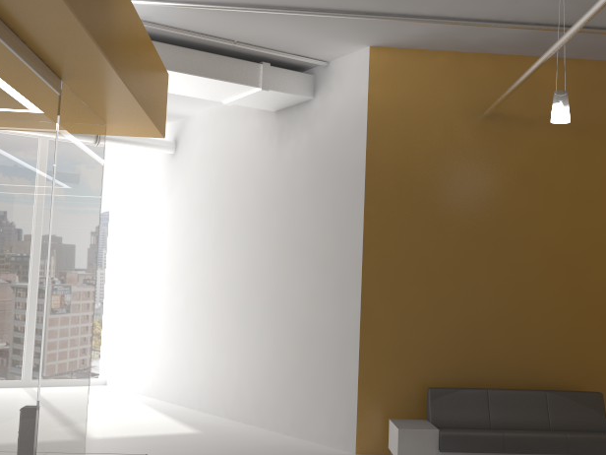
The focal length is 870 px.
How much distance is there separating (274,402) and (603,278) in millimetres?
4274

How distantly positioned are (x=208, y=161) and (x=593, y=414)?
6846 mm

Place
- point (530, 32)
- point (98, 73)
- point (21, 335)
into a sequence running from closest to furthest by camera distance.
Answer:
point (21, 335), point (98, 73), point (530, 32)

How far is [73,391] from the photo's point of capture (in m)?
7.94

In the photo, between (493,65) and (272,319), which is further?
(272,319)

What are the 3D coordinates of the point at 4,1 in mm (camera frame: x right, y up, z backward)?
(-1747, 1326, -5248)

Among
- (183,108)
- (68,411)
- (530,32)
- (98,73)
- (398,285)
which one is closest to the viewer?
(98,73)

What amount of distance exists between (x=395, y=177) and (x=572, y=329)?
2590 millimetres

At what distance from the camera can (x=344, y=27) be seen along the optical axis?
9164 millimetres

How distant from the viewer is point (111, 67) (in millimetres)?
6608

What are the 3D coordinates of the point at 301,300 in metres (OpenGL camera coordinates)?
(-0.01, -0.89, -10.60)

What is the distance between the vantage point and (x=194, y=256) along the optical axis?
1341 cm

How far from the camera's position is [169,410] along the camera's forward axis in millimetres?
12833

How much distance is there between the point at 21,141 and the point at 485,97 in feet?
17.9

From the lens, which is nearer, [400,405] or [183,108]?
[400,405]

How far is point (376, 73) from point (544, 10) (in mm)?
2131

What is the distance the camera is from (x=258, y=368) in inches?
449

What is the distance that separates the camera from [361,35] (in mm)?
9433

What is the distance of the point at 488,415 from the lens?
8.99m

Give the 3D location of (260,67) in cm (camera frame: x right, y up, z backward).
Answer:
(-50, 189, -1038)

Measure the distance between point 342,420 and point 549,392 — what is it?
2.26 meters

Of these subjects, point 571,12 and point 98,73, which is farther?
point 571,12

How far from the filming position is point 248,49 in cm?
1018
